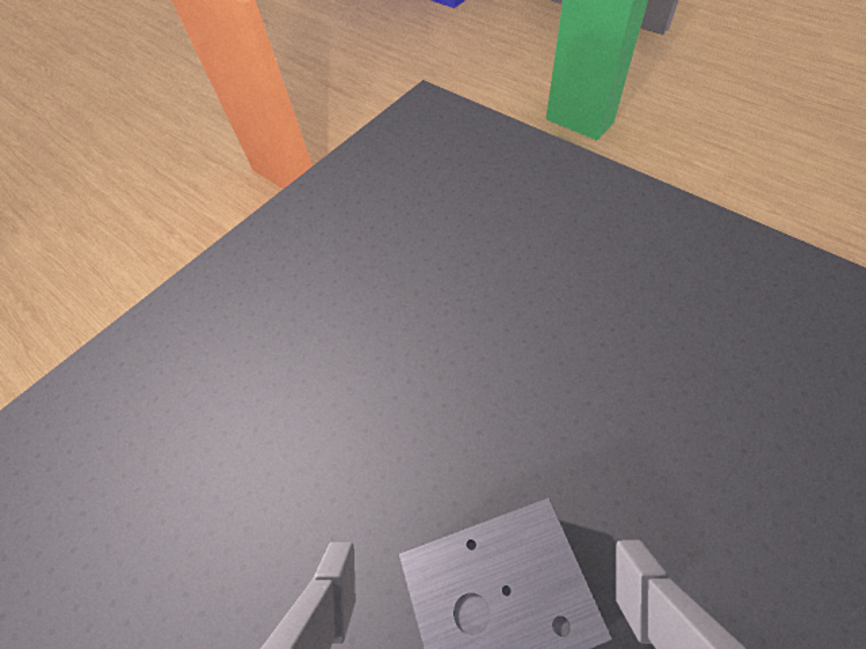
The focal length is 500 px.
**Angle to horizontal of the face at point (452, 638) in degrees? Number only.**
0

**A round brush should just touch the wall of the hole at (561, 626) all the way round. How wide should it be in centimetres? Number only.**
1.2

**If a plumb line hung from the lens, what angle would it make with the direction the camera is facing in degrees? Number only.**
32

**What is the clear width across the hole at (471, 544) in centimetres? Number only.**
0.7

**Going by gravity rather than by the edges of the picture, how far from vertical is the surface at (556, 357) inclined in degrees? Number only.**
90

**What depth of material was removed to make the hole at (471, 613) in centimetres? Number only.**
0.5

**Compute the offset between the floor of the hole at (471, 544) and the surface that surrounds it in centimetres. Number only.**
0.9

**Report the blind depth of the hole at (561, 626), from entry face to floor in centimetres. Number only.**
0.7

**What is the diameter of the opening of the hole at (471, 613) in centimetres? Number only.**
2.5

